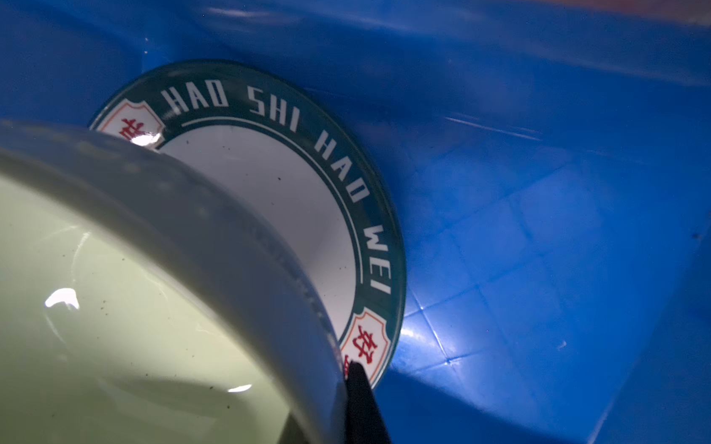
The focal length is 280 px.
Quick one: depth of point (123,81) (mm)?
About 166mm.

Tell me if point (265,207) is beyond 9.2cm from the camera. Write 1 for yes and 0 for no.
1

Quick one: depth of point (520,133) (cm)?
About 15.2cm.

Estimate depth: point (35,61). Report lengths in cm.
About 12.4cm.

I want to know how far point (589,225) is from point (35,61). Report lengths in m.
About 0.288m.

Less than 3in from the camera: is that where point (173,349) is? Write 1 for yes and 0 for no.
0

